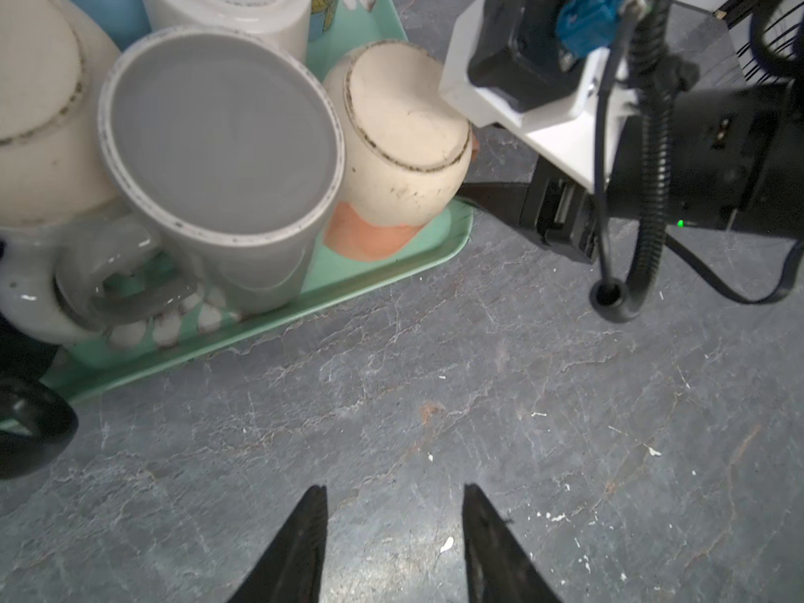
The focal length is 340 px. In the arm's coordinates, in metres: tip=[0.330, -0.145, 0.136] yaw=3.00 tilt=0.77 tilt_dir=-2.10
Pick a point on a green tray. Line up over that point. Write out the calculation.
Green tray: at (95, 367)
Spot straight below the gripper: (320, 440)
Offset right in the picture ≈ -0.122 m
Offset up in the picture ≈ 0.040 m
Picture right, in the arm's axes = (cos(yaw), sin(yaw)) = (cos(3.00), sin(3.00)) = (-0.990, 0.141)
Picture up, in the arm's axes = (-sin(yaw), cos(yaw)) = (-0.141, -0.990)
Move = offset right × picture right + offset up × picture up = -0.122 × (-0.990, 0.141) + 0.040 × (-0.141, -0.990) = (0.115, -0.057) m
Target = tip + move = (0.330, -0.145) + (0.115, -0.057) = (0.445, -0.202) m
Distance to move = √(0.115² + (-0.057)²) = 0.128 m
Lined up before moving (within 0.02 m)? 0.128 ≥ 0.02, so no
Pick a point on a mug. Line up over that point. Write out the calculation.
Mug: at (223, 145)
Spot straight below the gripper: (320, 440)
Offset right in the picture ≈ -0.055 m
Offset up in the picture ≈ 0.102 m
Picture right, in the arm's axes = (cos(yaw), sin(yaw)) = (cos(3.00), sin(3.00)) = (-0.990, 0.141)
Picture up, in the arm's axes = (-sin(yaw), cos(yaw)) = (-0.141, -0.990)
Move = offset right × picture right + offset up × picture up = -0.055 × (-0.990, 0.141) + 0.102 × (-0.141, -0.990) = (0.040, -0.109) m
Target = tip + move = (0.330, -0.145) + (0.040, -0.109) = (0.370, -0.254) m
Distance to move = √(0.040² + (-0.109)²) = 0.116 m
Lined up before moving (within 0.02 m)? 0.116 ≥ 0.02, so no
